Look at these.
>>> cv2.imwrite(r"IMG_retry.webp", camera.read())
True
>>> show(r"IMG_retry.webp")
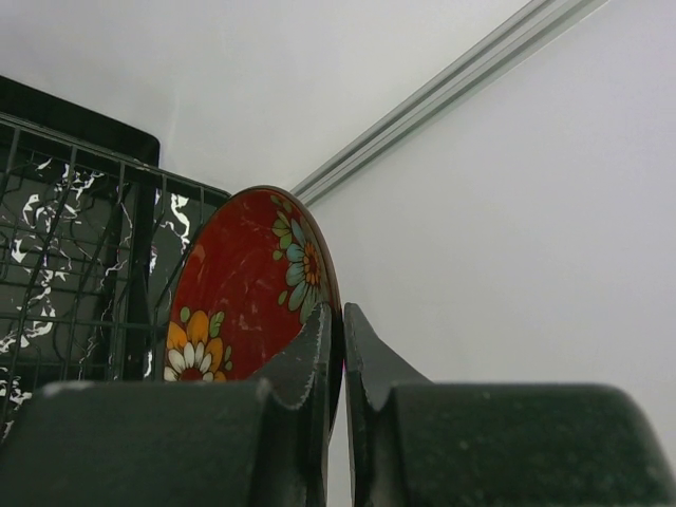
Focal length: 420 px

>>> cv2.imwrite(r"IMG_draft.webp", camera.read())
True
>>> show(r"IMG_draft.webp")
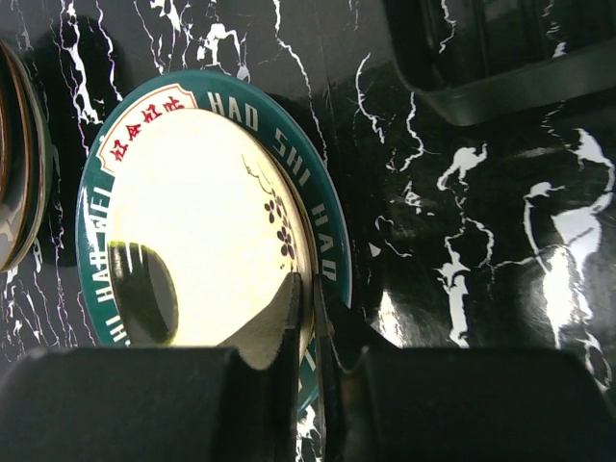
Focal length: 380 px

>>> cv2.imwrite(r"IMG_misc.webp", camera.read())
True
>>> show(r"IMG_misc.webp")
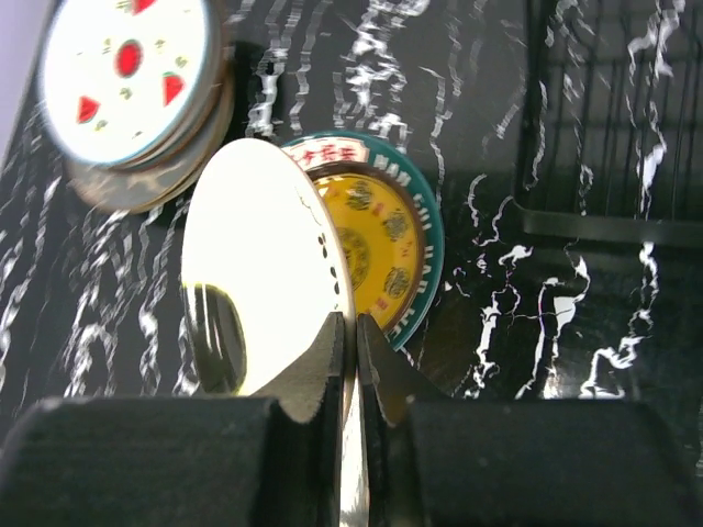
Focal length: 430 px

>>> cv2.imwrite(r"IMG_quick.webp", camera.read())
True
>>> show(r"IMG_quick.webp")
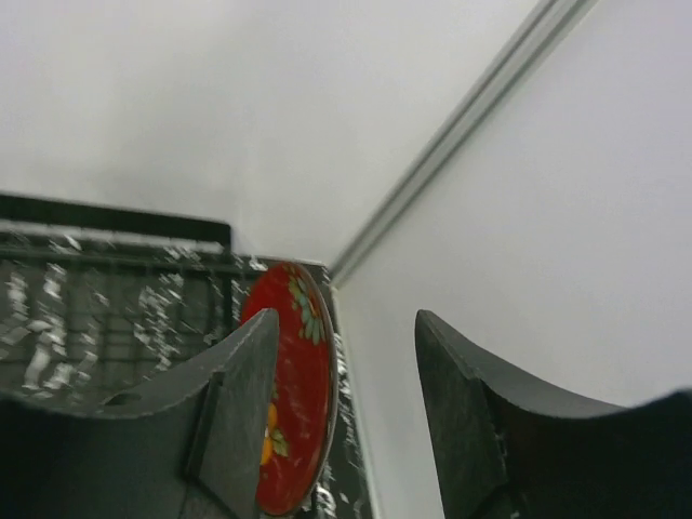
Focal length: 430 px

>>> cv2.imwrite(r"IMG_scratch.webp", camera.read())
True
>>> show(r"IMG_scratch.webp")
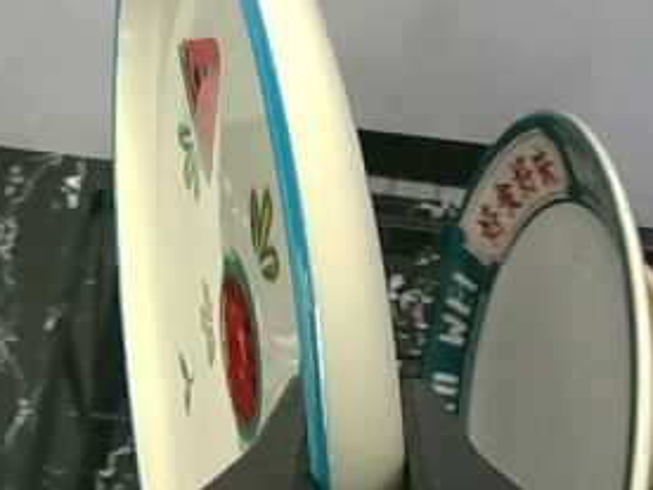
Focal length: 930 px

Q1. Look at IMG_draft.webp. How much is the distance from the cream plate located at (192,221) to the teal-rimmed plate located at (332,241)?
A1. 8.5 cm

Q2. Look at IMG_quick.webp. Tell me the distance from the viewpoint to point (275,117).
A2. 45.5 cm

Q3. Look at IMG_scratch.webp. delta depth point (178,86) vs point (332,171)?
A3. 12.6 cm

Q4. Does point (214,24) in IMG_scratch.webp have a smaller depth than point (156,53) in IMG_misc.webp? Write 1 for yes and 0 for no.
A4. 1

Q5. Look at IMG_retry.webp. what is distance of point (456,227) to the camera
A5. 42.2 cm

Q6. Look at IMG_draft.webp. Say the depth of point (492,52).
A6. 14.4 cm

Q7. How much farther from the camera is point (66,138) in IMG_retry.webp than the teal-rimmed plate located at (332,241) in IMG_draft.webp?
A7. 3.7 cm

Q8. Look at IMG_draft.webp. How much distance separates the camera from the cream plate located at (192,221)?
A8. 20.5 cm

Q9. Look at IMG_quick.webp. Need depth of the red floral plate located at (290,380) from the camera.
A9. 27.2 cm

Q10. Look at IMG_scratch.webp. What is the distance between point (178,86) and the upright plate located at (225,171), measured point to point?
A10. 3.9 cm

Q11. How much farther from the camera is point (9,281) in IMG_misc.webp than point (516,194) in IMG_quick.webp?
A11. 7.9 cm

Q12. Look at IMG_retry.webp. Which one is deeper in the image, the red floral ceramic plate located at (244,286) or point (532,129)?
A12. point (532,129)

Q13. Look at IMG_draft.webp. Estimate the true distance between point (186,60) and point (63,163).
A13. 15.0 cm

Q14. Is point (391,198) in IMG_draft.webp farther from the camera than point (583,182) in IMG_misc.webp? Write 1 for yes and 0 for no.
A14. 0

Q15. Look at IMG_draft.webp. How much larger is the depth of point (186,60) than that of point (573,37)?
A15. 9.0 cm

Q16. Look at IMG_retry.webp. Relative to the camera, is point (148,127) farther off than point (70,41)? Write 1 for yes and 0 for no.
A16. 1

